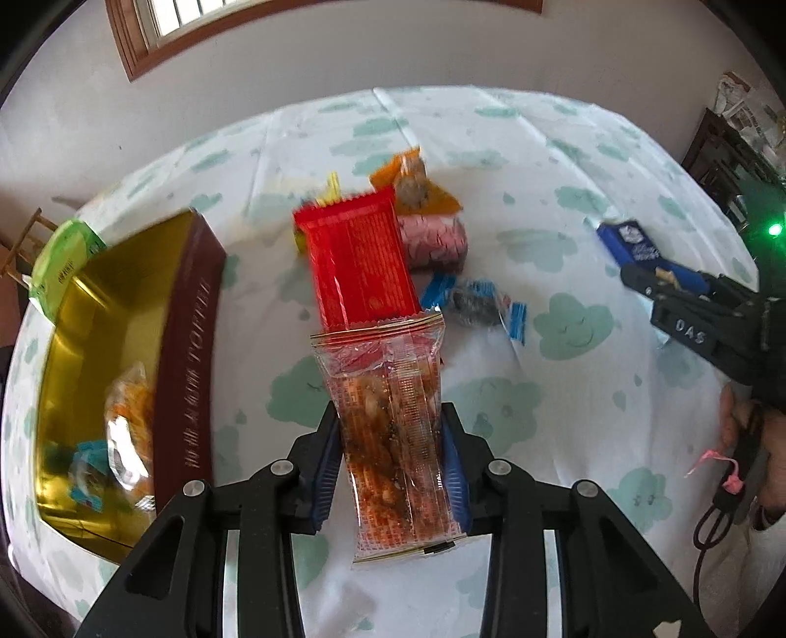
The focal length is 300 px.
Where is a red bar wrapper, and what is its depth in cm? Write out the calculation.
Position in the image: (356, 253)
Edges: (311, 271), (402, 250)
Size in pixels = sqrt((402 - 311)**2 + (271 - 250)**2) = 93 px
Actual size ~ 5.1 cm
Distance from the camera = focal length * actual size / size in pixels = 300 * 5.1 / 93 = 16.5 cm
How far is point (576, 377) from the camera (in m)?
0.154
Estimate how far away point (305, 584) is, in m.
0.110
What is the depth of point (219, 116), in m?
0.766
